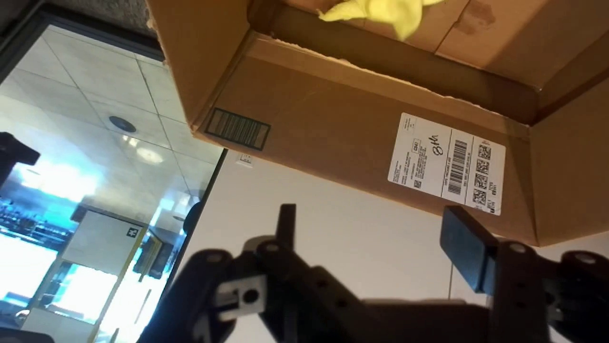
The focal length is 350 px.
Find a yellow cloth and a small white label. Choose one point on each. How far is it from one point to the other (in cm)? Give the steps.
Yellow cloth: pixel (392, 15), depth ≈ 42.7 cm
Small white label: pixel (447, 162), depth ≈ 44.9 cm
Difference in the image plane ≈ 19.4 cm
Depth difference = 44.9 - 42.7 = 2.2 cm
Total distance = sqrt(difference in the image plane^2 + depth difference^2) = sqrt(19.4^2 + 2.2^2) = 19.5 cm
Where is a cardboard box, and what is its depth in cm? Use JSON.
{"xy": [311, 108], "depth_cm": 45.5}
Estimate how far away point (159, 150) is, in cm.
374.2
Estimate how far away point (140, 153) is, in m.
3.94
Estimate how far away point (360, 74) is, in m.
0.48
